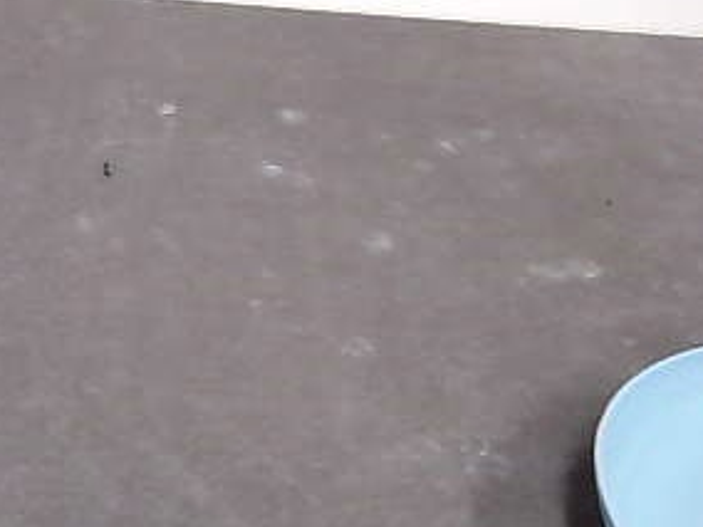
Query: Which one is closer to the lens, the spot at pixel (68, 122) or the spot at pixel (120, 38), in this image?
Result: the spot at pixel (68, 122)
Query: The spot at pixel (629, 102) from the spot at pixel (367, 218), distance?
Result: 0.252m
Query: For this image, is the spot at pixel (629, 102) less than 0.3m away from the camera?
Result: no
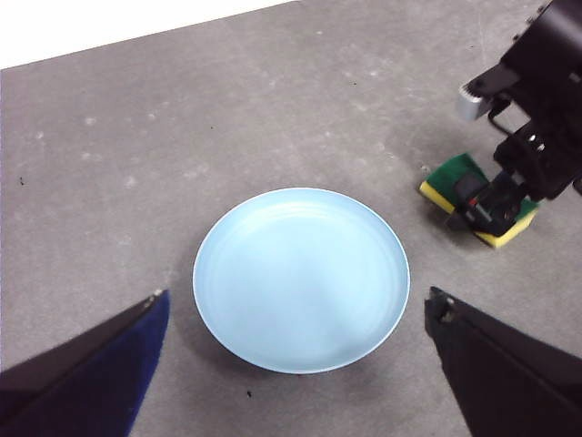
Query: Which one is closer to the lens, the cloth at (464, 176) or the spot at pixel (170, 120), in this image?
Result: the cloth at (464, 176)
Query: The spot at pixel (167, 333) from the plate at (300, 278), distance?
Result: 0.131m
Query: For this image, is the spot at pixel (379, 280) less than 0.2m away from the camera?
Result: no
